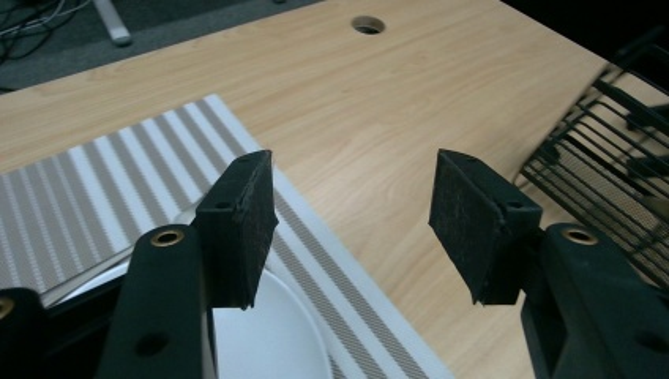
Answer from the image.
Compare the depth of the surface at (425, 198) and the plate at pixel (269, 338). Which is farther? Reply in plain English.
Given the surface at (425, 198) and the plate at pixel (269, 338), the farther one from the lens is the surface at (425, 198).

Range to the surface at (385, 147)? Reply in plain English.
Looking through the camera, the surface at (385, 147) is about 353 millimetres away.

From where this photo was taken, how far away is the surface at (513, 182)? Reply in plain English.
The range from the camera to the surface at (513, 182) is 336 millimetres.

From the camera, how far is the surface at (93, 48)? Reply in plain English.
In camera coordinates, the surface at (93, 48) has a depth of 1447 millimetres.

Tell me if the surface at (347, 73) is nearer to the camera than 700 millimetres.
Yes

